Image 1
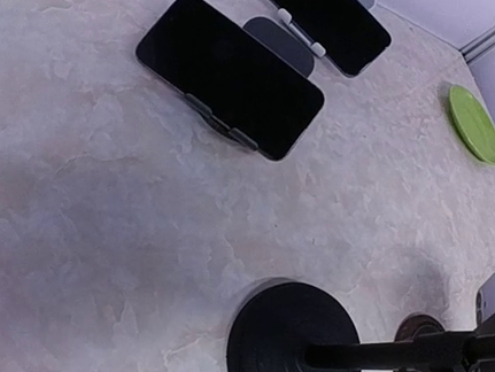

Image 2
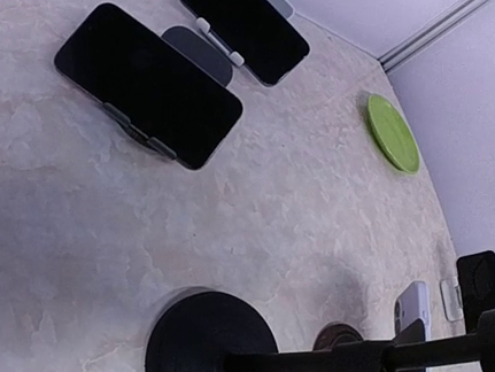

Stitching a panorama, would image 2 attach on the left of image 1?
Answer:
no
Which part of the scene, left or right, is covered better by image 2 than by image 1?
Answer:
right
